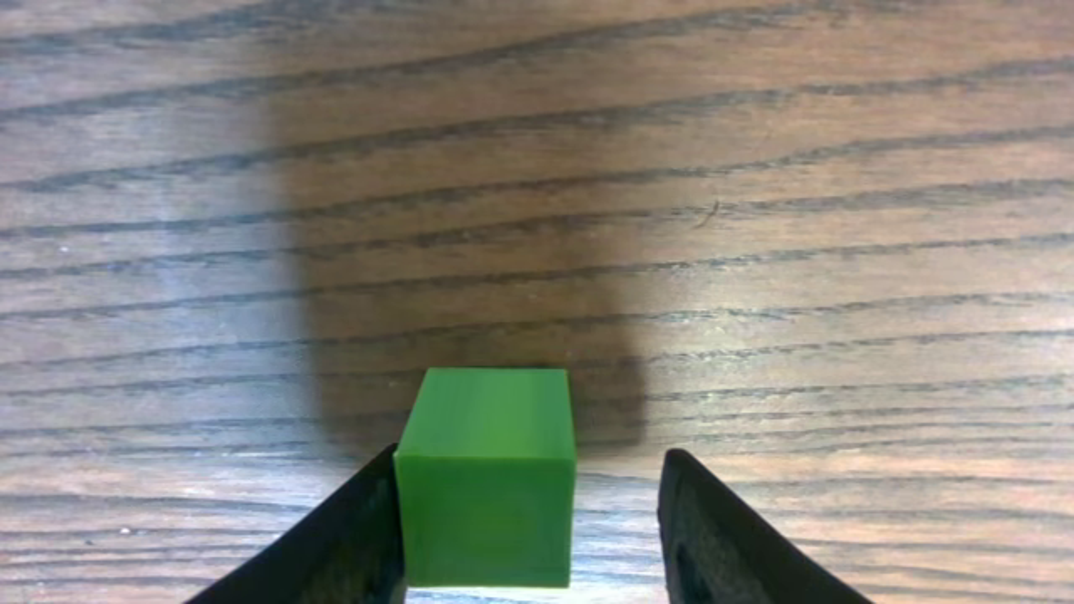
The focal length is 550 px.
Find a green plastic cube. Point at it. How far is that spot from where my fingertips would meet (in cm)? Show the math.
Where the fingertips would meet: at (536, 476), depth ≈ 9.9 cm
Green plastic cube: at (487, 458), depth ≈ 7.7 cm
Ahead = object depth - fingertip depth = 7.7 - 9.9 = -2.2 cm
Right of the fingertips ≈ -0.7 cm
Down from the fingertips ≈ -0.9 cm
Straight-line distance = √(ahead² + right² + down²) = √((-2.2)² + (-0.7)² + (-0.9)²) = 2.5 cm
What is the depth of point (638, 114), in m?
0.091
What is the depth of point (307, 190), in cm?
9.5
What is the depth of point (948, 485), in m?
0.121
